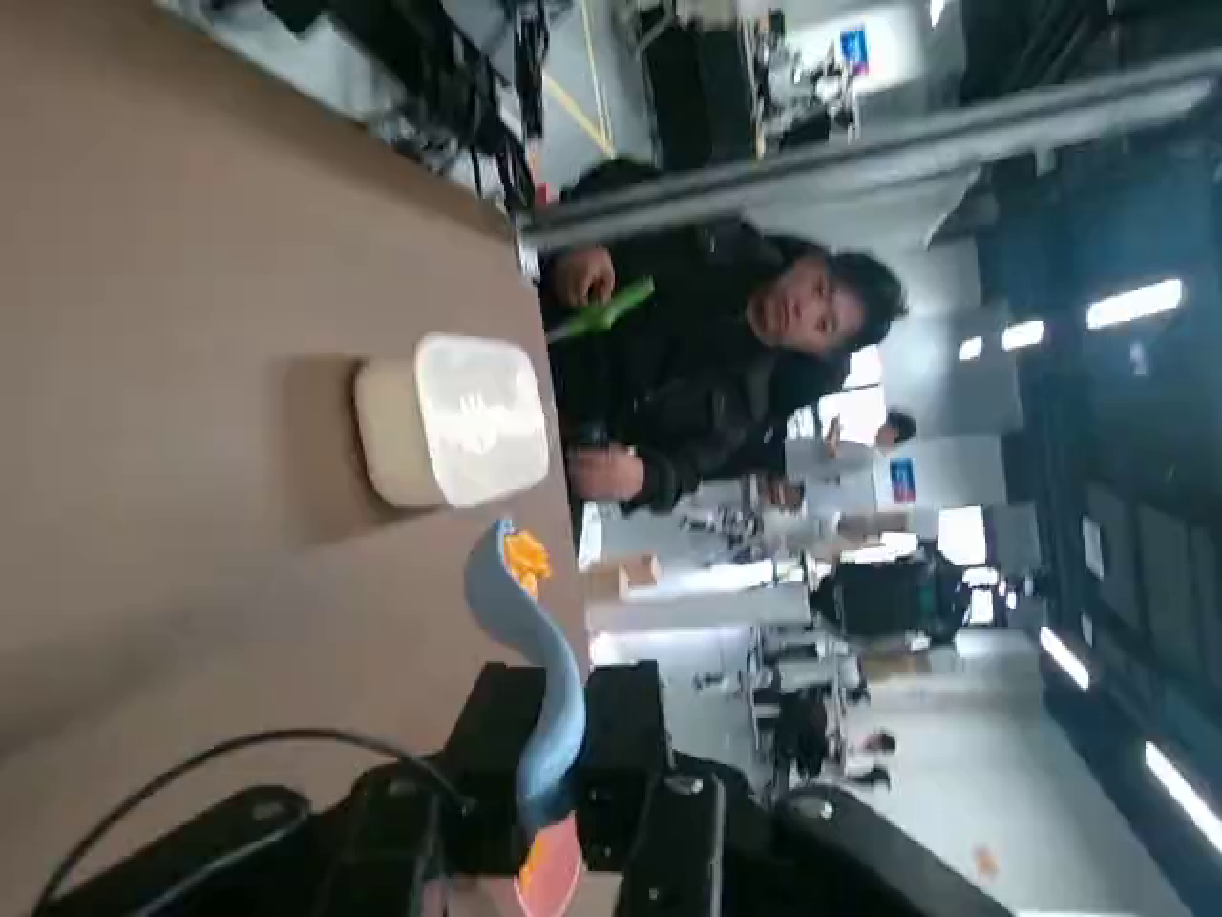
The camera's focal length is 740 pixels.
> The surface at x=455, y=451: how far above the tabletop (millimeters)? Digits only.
63
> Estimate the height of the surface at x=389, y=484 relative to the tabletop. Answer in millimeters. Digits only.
21
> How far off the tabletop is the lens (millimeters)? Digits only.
317
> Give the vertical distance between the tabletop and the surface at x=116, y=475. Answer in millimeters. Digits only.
0
